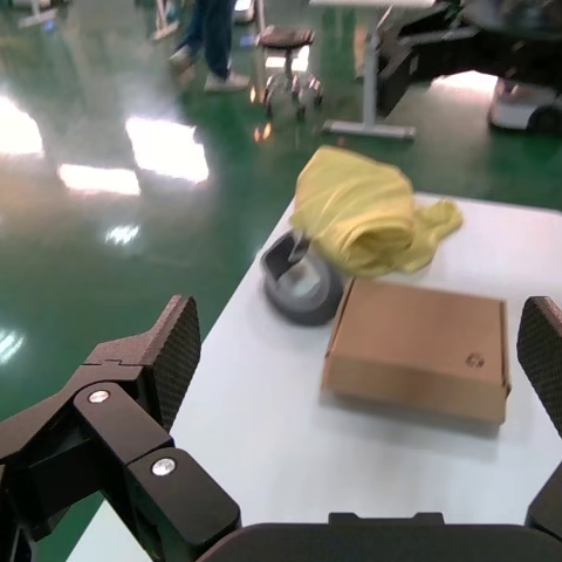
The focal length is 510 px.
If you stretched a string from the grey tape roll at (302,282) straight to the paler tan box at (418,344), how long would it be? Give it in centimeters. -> The distance is about 22 centimeters.
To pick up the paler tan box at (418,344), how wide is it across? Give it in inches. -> I'd put it at 9 inches.
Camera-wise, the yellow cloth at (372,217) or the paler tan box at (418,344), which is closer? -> The paler tan box, by the look of it.
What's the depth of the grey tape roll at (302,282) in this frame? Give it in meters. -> That's 0.81 meters.
